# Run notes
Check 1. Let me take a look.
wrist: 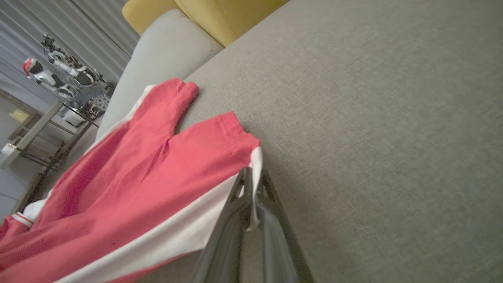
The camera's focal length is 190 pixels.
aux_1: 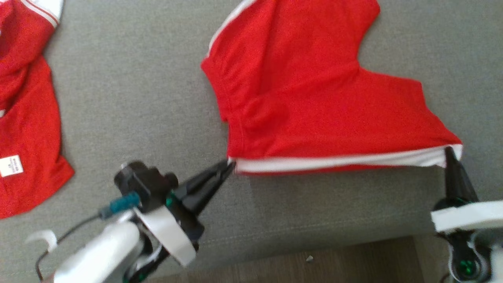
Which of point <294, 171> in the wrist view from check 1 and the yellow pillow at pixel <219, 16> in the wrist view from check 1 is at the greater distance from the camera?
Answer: The yellow pillow at pixel <219, 16> in the wrist view from check 1 is deeper.
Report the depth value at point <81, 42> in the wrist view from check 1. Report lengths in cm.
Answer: The camera is 275.9 cm from point <81, 42> in the wrist view from check 1.
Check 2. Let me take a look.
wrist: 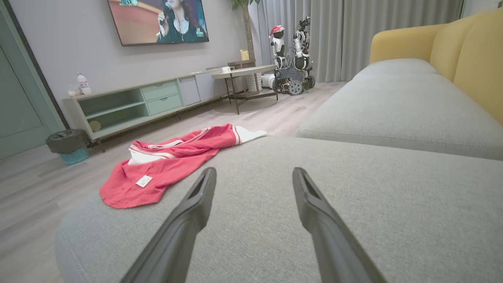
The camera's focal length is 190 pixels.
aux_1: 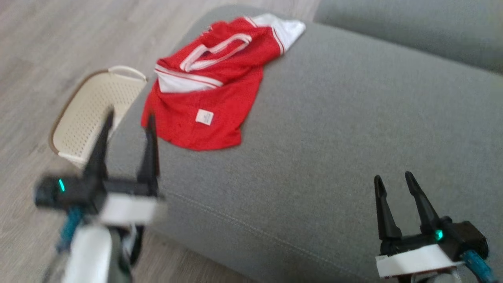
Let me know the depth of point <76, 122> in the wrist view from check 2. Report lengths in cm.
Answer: 166.6 cm, roughly.
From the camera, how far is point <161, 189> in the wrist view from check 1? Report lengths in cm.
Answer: Somewhere near 17.9 cm.
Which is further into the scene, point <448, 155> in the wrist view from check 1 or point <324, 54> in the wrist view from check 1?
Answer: point <324, 54> in the wrist view from check 1
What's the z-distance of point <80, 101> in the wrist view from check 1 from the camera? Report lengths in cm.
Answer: Looks like 248.4 cm.
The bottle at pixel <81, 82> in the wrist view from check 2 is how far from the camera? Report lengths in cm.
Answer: Depth: 165.5 cm.
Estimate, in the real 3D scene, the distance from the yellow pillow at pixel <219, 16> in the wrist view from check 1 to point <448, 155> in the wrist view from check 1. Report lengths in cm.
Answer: Roughly 55.2 cm.
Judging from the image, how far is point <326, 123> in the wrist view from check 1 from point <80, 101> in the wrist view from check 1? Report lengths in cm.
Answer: 337.4 cm
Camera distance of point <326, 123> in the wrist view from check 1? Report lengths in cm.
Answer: Estimated at 15.7 cm.
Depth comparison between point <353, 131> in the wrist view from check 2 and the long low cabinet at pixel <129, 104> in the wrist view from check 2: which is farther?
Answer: The long low cabinet at pixel <129, 104> in the wrist view from check 2 is further.
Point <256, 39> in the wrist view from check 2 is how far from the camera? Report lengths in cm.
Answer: Around 365.8 cm.
